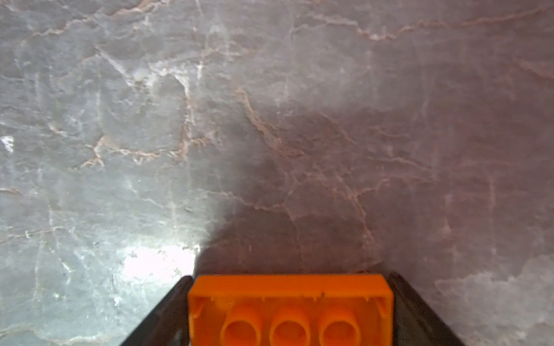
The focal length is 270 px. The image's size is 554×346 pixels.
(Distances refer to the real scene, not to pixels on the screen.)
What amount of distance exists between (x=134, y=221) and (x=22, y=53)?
6.8cm

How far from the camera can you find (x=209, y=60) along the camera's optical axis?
0.089 meters

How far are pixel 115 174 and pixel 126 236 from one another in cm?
2.2

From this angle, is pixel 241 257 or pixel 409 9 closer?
pixel 409 9

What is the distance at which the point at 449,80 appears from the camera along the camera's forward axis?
85 mm

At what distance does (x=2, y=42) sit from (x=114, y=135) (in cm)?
4.9

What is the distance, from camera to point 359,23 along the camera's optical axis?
0.084m

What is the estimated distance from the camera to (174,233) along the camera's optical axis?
0.334 ft

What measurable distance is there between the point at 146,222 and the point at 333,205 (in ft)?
0.223

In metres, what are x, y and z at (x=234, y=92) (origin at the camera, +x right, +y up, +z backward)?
(-0.015, 0.026, -0.091)

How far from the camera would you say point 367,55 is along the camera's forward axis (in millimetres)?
86

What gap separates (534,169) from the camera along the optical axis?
89 millimetres

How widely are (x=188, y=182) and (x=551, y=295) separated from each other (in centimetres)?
13.5

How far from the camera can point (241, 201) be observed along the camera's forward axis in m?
0.098

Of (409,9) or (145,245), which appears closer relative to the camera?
(409,9)

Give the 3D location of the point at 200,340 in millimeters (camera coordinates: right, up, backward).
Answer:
(-24, -50, -94)

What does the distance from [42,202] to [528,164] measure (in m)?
0.173

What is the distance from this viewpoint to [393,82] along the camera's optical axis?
0.284 feet

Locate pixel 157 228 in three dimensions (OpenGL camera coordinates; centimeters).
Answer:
(-4.3, -1.8, -10.2)

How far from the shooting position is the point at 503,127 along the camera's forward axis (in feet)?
0.286
